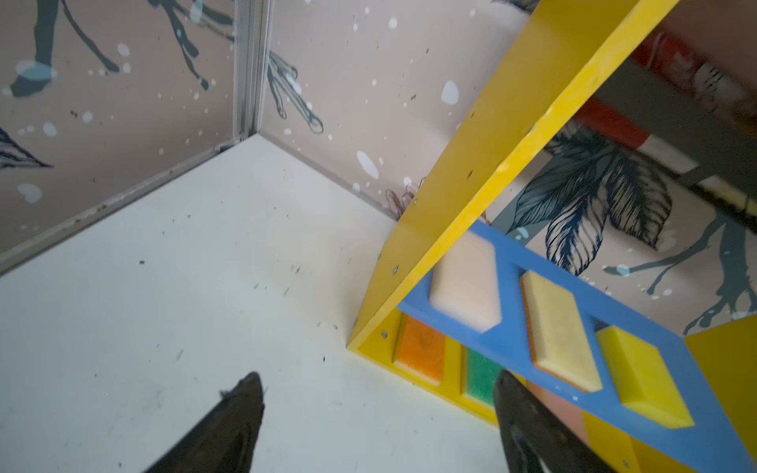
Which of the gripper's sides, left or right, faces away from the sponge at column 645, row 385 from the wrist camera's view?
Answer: left
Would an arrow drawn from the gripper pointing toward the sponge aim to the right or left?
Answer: right
